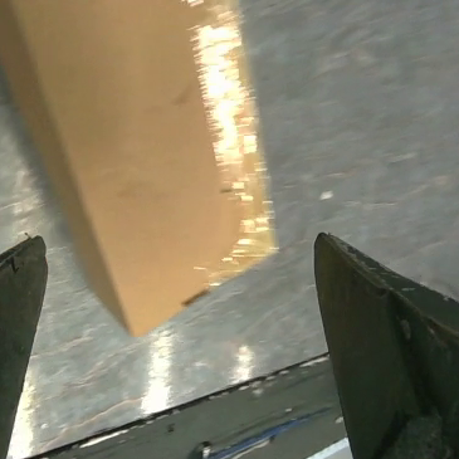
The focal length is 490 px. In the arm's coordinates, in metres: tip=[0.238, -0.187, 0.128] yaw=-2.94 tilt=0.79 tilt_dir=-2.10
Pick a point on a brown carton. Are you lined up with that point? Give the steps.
Brown carton: at (107, 6)
Where the gripper would land, going straight down: (89, 194)
Offset right in the picture: about 0.010 m
Offset up in the picture: about 0.073 m
Picture right, in the arm's axes = (cos(yaw), sin(yaw)) = (cos(-2.94), sin(-2.94)) = (-0.980, -0.200)
Picture up, in the arm's axes = (-sin(yaw), cos(yaw)) = (0.200, -0.980)
Move = offset right * picture right + offset up * picture up = 0.010 * (-0.980, -0.200) + 0.073 * (0.200, -0.980) = (0.005, -0.074) m
New position = tip + move = (0.238, -0.187) + (0.005, -0.074) = (0.243, -0.261) m
Distance to move = sqrt(0.005^2 + (-0.074)^2) = 0.074 m
Lined up (within 0.02 m)? 0.074 >= 0.02, so no
